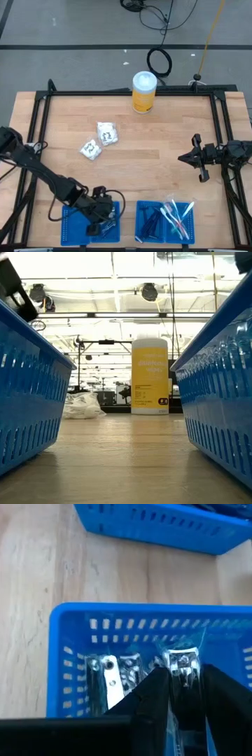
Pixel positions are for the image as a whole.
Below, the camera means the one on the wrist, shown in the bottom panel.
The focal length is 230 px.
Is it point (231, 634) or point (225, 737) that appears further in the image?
point (231, 634)

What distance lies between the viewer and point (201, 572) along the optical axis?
0.20 meters

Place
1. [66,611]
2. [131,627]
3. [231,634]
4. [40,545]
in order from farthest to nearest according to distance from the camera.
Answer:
[40,545] → [231,634] → [131,627] → [66,611]

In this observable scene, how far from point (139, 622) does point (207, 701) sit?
62mm

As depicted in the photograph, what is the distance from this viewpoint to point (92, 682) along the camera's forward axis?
0.14 metres

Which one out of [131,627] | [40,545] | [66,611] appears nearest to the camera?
[66,611]

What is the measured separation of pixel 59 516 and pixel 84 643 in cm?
11.7

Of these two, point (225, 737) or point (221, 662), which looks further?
point (221, 662)

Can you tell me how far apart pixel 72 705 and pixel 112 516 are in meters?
0.13

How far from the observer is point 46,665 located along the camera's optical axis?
0.17m

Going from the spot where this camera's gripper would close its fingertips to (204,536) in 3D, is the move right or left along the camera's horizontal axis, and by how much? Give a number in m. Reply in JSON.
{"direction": "right", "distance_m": 0.035}

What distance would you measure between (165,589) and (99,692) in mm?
103

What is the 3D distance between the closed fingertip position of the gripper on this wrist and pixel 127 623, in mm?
46

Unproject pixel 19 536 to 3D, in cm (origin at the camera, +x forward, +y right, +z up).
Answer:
(19.2, -8.1, 7.3)

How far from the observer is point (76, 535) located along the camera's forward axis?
19.7 centimetres

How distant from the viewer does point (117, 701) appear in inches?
5.26

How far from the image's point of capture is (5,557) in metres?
0.18

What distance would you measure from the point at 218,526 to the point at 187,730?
0.465 feet

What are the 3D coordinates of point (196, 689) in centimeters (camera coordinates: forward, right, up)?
(9.4, 3.0, -2.6)

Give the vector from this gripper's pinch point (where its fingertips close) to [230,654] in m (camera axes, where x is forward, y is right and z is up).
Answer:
(0.074, 0.060, -0.001)

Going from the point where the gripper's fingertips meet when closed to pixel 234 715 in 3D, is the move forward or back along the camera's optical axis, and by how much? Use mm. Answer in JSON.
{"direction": "back", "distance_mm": 43}

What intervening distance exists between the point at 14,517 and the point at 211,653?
0.19 m

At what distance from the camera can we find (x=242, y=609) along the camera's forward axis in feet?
0.43

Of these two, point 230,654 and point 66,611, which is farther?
point 230,654

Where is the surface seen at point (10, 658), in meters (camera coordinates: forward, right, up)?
(0.166, -0.076, -0.019)

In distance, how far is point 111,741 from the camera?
0.121 feet

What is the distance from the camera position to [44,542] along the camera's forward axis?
0.632 feet
